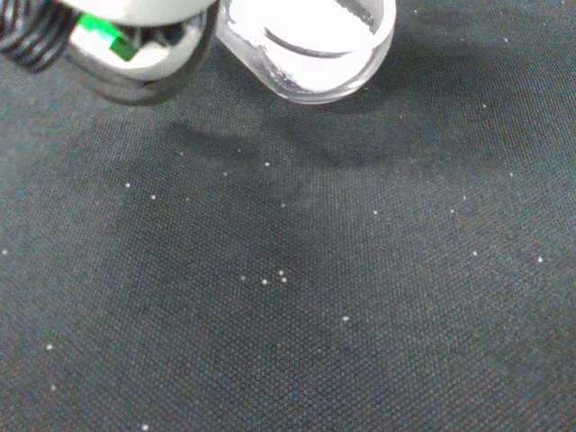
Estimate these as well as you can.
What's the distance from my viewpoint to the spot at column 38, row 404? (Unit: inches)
3.4 inches
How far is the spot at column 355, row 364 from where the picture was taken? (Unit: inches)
3.5 inches
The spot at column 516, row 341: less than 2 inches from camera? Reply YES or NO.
NO
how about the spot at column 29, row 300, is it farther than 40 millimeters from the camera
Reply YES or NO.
YES
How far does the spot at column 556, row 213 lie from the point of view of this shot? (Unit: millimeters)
106 millimeters
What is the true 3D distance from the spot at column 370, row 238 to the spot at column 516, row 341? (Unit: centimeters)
3.0 centimeters
